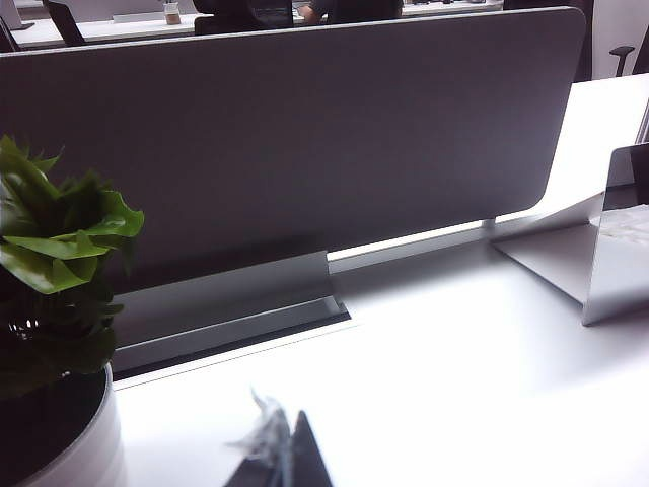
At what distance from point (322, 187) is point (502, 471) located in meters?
0.42

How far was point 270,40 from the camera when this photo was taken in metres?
0.55

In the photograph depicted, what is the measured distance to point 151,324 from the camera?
24.89 inches

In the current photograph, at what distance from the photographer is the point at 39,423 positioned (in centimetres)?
35.7

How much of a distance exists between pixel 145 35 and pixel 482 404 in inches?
106.02

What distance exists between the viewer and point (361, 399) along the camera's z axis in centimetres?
51.8

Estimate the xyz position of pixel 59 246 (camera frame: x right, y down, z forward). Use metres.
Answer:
(-0.141, 0.001, 0.238)

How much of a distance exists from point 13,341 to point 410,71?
54.8 cm

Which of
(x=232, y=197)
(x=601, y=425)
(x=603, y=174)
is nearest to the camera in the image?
(x=601, y=425)

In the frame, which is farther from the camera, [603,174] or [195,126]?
[603,174]

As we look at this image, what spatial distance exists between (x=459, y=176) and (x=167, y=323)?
498 mm

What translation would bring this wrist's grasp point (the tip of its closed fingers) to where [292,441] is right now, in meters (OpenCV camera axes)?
(-0.032, 0.165, 0.380)

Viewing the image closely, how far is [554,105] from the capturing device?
29.07 inches

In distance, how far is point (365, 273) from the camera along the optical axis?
72.7 cm

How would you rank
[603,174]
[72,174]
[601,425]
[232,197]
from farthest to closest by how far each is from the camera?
[603,174] > [232,197] > [72,174] > [601,425]

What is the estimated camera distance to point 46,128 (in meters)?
0.52

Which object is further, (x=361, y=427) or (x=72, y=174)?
(x=72, y=174)

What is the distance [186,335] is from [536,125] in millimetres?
626

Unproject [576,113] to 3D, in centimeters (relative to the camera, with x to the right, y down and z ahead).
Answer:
(71.5, -38.7, 136.1)

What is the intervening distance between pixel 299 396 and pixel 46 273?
1.151 feet

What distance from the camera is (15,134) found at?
0.51m

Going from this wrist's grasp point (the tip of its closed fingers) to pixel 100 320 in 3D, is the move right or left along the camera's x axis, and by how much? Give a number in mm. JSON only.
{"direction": "left", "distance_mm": 127}

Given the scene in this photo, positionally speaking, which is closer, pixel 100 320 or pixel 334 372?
pixel 100 320

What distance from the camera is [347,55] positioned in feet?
1.93

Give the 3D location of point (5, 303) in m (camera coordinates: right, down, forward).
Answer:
(-0.180, 0.032, 0.253)

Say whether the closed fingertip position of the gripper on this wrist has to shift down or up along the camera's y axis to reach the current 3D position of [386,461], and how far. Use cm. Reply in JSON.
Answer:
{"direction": "down", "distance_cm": 17.5}

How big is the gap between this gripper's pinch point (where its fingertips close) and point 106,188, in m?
0.24
